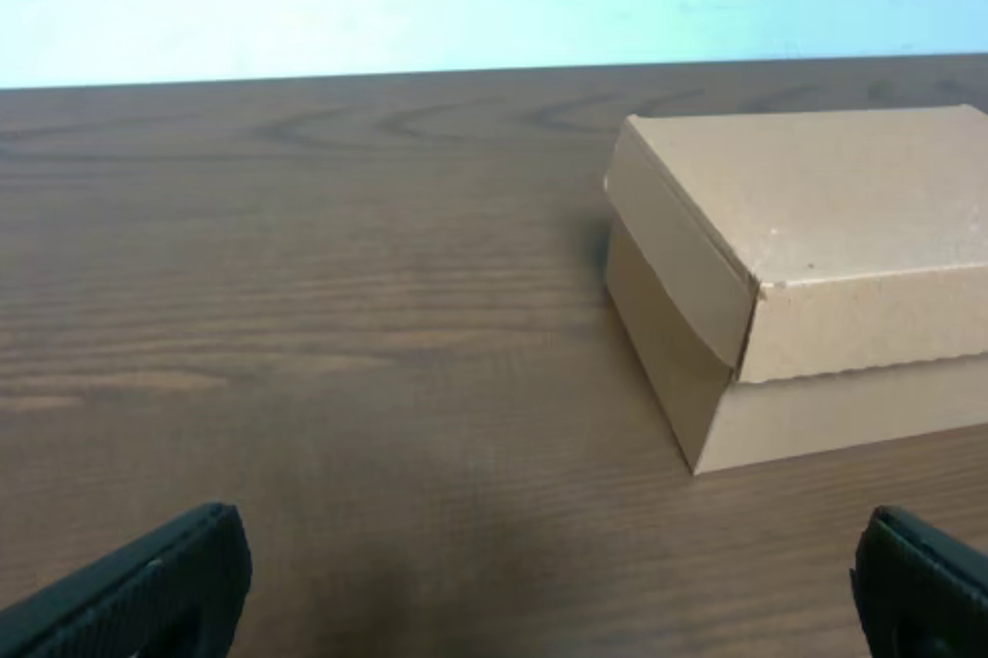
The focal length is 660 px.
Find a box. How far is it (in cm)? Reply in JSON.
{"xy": [883, 273], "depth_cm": 21.9}
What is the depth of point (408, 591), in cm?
23.6
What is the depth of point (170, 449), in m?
0.274
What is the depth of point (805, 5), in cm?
64.6
